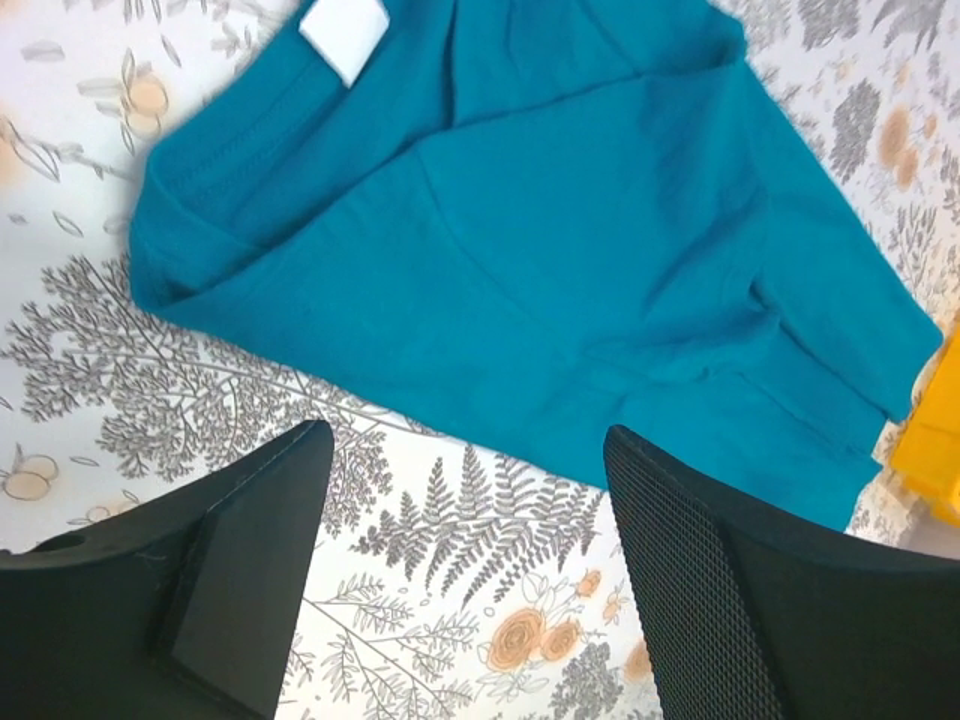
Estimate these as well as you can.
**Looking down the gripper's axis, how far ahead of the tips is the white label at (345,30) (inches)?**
It's 4.5in.

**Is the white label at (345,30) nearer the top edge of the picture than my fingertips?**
Yes.

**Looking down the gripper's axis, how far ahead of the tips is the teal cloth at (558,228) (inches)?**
It's 5.0in.

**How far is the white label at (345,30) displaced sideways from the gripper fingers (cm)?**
3.8cm left, approximately.

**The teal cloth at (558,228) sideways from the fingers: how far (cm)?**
Roughly 4.0cm right for the teal cloth at (558,228).

